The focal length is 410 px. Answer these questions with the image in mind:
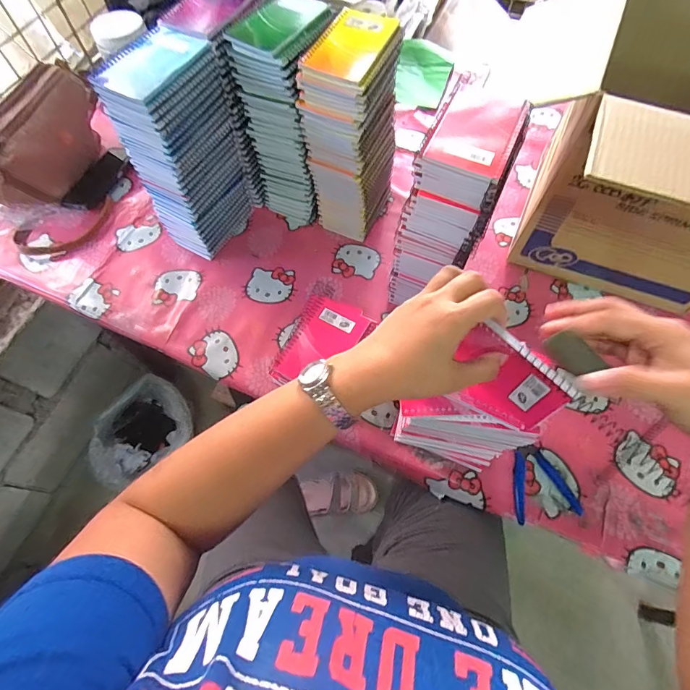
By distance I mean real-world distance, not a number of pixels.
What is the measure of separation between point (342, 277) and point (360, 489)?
717 mm

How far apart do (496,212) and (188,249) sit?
0.57 m

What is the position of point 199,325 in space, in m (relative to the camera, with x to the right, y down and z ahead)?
(-0.235, -0.031, 0.656)

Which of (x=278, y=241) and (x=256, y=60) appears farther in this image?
(x=278, y=241)

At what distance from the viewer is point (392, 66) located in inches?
21.02

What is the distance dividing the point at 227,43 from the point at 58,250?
18.26 inches

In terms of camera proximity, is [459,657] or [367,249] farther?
[367,249]

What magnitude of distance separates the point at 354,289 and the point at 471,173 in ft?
0.99

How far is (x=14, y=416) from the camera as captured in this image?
0.93 meters

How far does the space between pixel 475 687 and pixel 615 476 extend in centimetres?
42.5

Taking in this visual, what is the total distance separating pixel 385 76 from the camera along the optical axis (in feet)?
1.72

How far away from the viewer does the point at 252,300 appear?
680mm

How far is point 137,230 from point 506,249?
66.2cm

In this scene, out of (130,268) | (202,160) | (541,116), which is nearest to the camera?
(202,160)

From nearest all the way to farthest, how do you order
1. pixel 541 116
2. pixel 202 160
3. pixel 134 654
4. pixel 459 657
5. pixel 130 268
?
pixel 134 654
pixel 459 657
pixel 202 160
pixel 130 268
pixel 541 116

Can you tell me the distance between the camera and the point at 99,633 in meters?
0.21

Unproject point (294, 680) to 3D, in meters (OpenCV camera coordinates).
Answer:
(-0.027, 0.177, 0.214)

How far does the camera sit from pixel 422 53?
916 millimetres

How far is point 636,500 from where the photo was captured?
0.54 m

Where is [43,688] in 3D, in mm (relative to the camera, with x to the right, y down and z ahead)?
(-135, 154, 181)

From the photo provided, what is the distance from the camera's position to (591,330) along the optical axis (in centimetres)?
31.5

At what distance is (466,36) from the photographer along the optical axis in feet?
4.58

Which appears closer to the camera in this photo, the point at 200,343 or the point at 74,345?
the point at 200,343
